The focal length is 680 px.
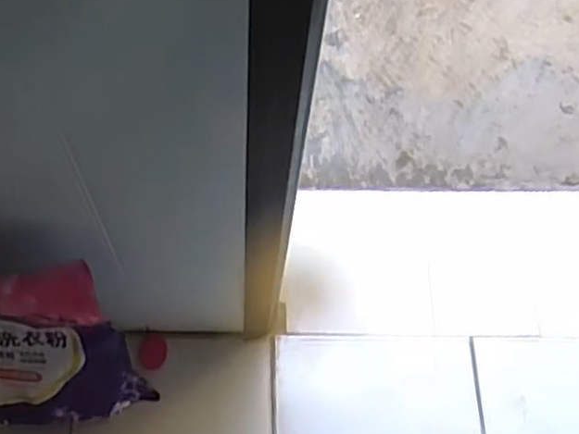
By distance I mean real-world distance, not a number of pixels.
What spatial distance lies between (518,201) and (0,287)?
0.924 metres

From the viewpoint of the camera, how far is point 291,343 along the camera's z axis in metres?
1.144

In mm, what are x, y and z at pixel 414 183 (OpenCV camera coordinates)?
(228, -61, 1302)

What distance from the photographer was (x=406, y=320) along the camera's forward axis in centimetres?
117.4

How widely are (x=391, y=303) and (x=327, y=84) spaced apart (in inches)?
18.70

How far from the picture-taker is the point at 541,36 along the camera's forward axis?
4.816ft

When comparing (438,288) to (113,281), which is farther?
(438,288)

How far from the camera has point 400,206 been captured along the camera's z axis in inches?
49.13

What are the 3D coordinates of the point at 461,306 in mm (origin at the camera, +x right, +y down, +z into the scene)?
(287, 152, 1185)

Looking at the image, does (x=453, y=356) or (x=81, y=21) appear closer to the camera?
(x=81, y=21)

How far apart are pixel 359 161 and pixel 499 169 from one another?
25.7 cm

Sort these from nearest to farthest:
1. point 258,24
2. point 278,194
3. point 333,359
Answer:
point 258,24
point 278,194
point 333,359

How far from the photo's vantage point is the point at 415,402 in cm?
111.9

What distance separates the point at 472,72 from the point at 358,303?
558 millimetres

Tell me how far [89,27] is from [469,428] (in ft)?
2.713

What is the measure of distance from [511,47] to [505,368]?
671 mm

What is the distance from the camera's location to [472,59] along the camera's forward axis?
1439mm

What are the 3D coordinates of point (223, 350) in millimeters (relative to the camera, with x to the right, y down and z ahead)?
(-111, 224, 1131)

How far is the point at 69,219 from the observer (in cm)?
96.3

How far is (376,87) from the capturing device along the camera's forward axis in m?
1.396

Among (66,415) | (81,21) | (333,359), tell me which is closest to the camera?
(81,21)

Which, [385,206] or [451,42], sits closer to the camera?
[385,206]

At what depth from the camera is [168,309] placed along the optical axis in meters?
1.101
